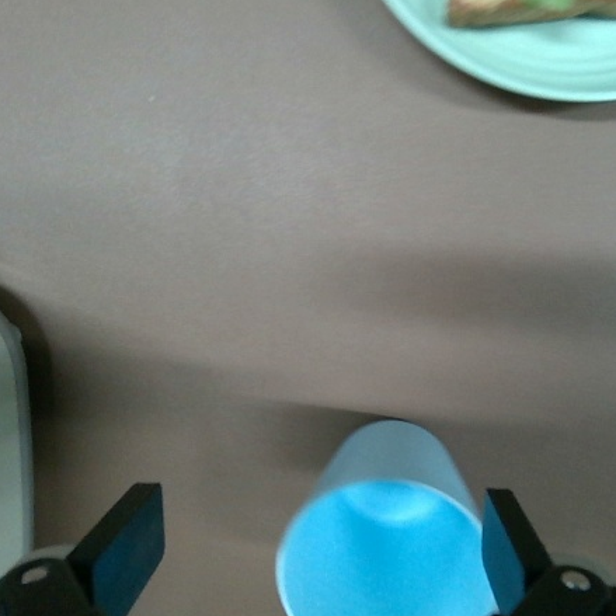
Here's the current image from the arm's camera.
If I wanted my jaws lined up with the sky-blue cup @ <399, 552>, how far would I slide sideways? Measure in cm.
right 2.9 cm
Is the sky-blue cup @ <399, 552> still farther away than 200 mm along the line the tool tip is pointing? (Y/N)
N
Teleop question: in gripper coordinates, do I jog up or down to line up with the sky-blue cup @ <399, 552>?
down
